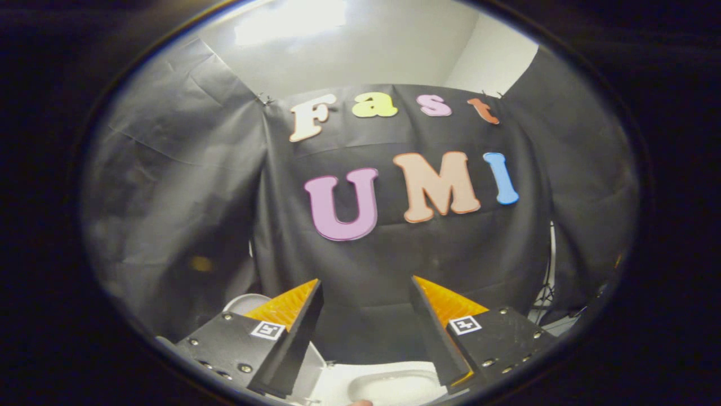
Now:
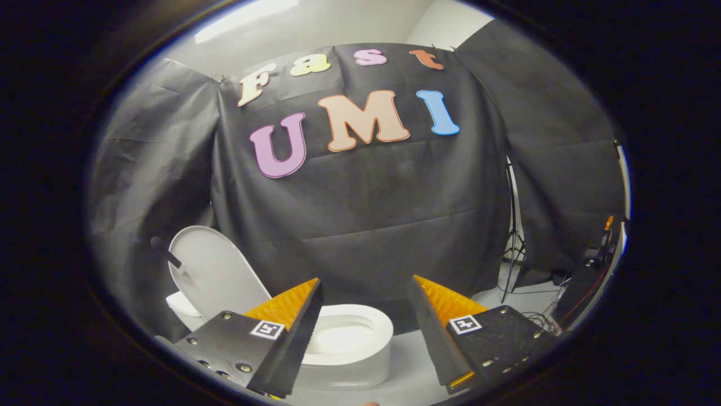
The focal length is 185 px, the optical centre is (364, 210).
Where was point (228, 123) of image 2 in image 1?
[275, 159]
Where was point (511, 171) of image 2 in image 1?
[552, 232]
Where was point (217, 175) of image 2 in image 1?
[263, 224]
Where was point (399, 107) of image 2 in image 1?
[470, 173]
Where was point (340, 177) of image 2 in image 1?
[412, 248]
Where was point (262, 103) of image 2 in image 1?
[322, 145]
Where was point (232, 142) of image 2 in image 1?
[279, 184]
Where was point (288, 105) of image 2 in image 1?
[355, 154]
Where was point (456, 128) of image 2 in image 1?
[516, 196]
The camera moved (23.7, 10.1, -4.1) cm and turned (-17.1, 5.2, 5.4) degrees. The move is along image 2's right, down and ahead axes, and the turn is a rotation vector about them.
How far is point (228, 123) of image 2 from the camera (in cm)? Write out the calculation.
Match in image 1: (275, 159)
Lens distortion: too large to triangulate
Depth by eye ≈ 76.3 cm
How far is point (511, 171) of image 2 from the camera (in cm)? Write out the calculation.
Match in image 1: (552, 232)
Lens distortion: too large to triangulate
Depth by eye ≈ 85.5 cm
